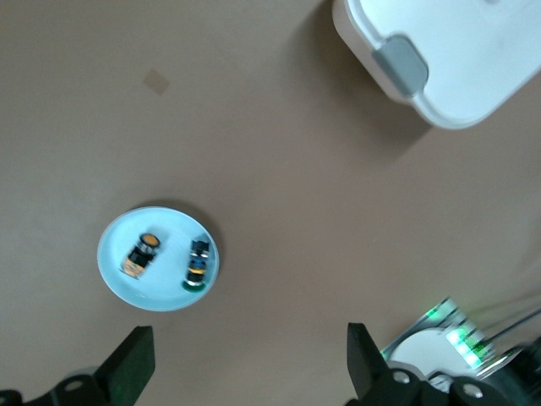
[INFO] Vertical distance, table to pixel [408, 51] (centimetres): 15.3
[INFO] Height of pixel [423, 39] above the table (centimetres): 15.0
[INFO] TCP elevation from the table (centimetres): 37.0
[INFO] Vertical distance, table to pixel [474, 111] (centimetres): 15.2
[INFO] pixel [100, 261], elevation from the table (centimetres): 1.7
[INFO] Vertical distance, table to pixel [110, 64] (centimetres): 0.0
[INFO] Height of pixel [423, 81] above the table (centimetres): 15.3
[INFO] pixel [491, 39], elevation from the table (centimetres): 14.8
